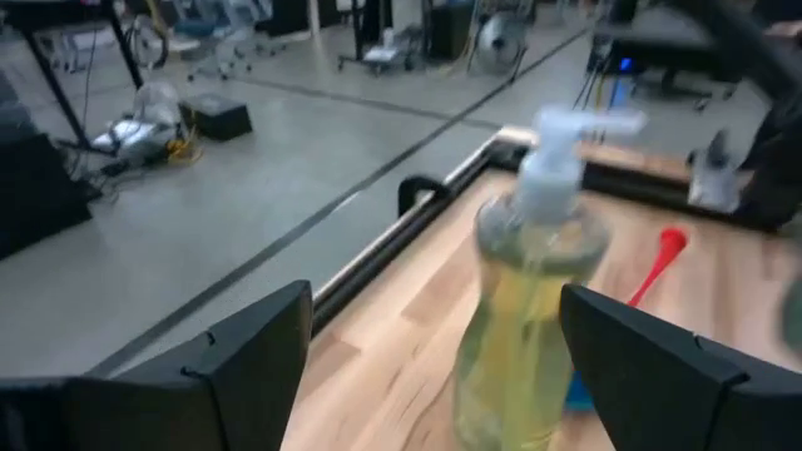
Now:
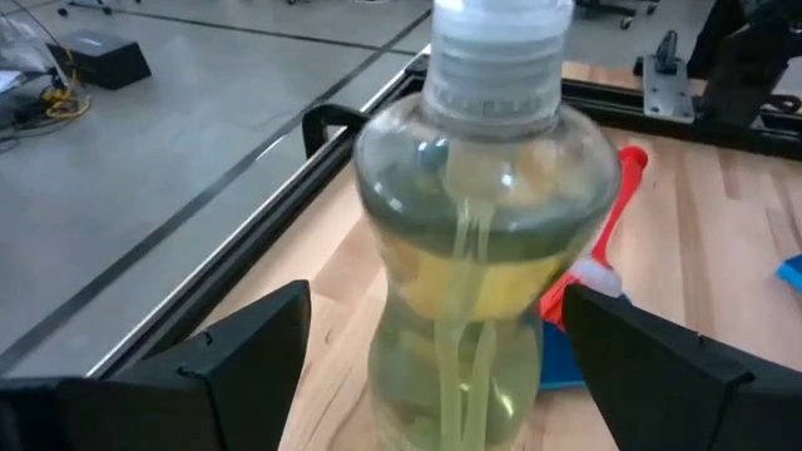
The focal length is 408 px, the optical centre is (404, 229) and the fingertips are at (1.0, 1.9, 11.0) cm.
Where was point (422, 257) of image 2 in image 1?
[503, 277]
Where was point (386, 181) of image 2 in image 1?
[490, 235]
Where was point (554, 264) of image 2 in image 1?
[569, 280]
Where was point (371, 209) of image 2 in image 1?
[481, 249]
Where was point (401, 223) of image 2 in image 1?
[496, 260]
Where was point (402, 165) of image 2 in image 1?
[499, 228]
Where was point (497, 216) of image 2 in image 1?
[544, 259]
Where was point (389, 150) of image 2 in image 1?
[493, 220]
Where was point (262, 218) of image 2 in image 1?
[365, 261]
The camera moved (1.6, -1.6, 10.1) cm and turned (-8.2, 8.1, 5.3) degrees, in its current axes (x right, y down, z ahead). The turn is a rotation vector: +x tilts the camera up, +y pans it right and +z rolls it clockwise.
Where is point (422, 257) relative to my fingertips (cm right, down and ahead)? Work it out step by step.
Same point in image 1: (503, 277)
Lens distortion: small
With the camera's turn undone = (503, 277) rotated by (8.2, -8.1, -5.3) degrees = (444, 211)
Shift in y = 211 - 257 = -46 px
Pixels from centre = 211 - 229 = -18 px
Depth = (focal length * move down - pixels from centre * move ahead) / shift = (408 * (-1.6) - (-18) * 10.1) / (-46) = (-652.8 - (-181.8)) / (-46) = -471 / (-46) = 10.2 cm
Right of the camera = (x - centre x) * depth / focal length = (422 - 404) * 10.2 / 408 = 0.5 cm
Down from the camera = (y - centre y) * depth / focal length = (257 - 229) * 10.2 / 408 = 0.7 cm
Offset = (right, down, depth) - fingertips = (0.5, 0.7, 10.2) - (1.0, 1.9, 11.0) = (-0.5, -1.2, -0.8) cm
Between the fingers? maybe
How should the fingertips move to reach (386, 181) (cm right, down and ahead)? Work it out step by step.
Same point in image 1: (490, 235)
Lens distortion: small
With the camera's turn undone = (490, 235) rotated by (8.2, -8.1, -5.3) degrees = (429, 171)
Shift in x = 429 - 386 = 43 px
Pixels from centre = 429 - 404 = 25 px
Depth = (focal length * move right - pixels from centre * move ahead) / shift = (408 * 1.6 - 25 * 10.1) / 43 = (652.8 - 252.5) / 43 = 400.3 / 43 = 9.3 cm
Right of the camera = (x - centre x) * depth / focal length = (386 - 404) * 9.3 / 408 = -0.4 cm
Down from the camera = (y - centre y) * depth / focal length = (181 - 229) * 9.3 / 408 = -1.1 cm
Offset = (right, down, depth) - fingertips = (-0.4, -1.1, 9.3) - (1.0, 1.9, 11.0) = (-1.4, -3.0, -1.7) cm
Between the fingers? no
